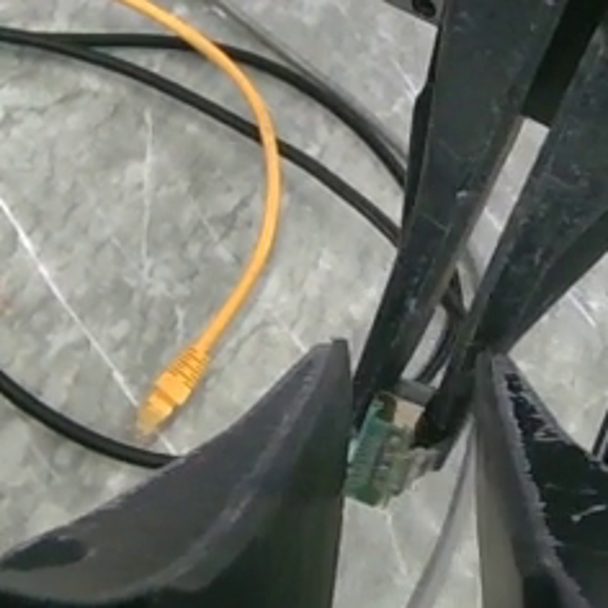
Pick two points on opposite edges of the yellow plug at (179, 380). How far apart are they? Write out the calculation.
Real size ≈ 4.2 cm
Edge pixels: (137, 427), (208, 349)
Size in the image = √((208 − 137)² + (427 − 349)²) = 105 px
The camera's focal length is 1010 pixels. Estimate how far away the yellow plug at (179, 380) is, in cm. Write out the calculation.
Depth = focal length × real size ÷ size in the image = 1010 × 4.2 ÷ 105 = 40.4 cm
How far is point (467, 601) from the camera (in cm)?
41.1
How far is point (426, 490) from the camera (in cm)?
43.0
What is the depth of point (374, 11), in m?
0.583
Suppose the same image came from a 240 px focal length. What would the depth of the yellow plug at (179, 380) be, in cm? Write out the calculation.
Depth = focal length × real size ÷ size in the image = 240 × 4.2 ÷ 105 = 9.6 cm
